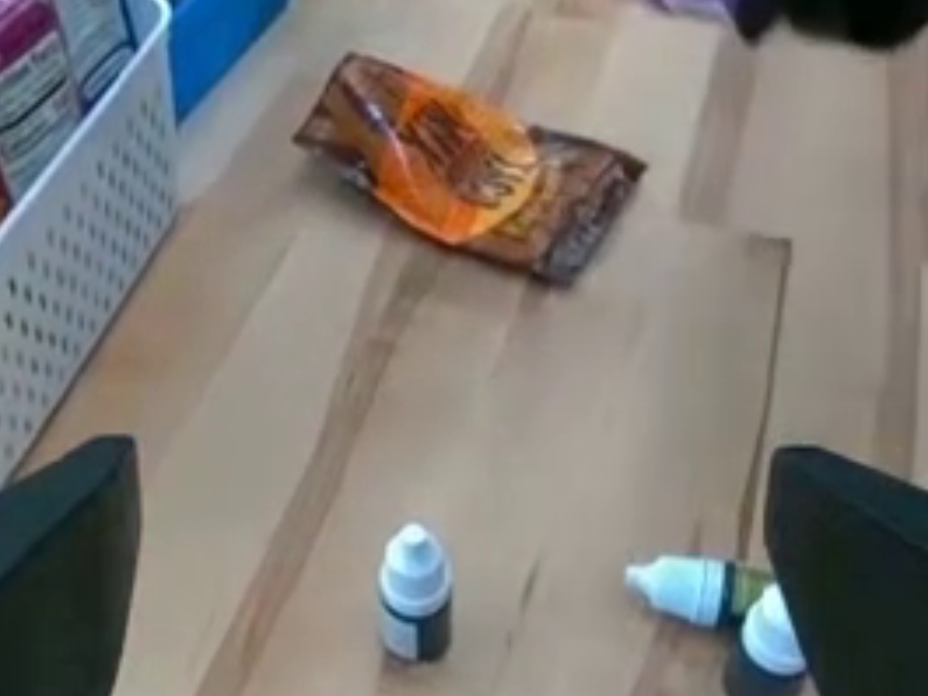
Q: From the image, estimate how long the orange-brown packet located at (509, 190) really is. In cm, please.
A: 11.9 cm.
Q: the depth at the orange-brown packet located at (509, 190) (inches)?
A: 16.9 in.
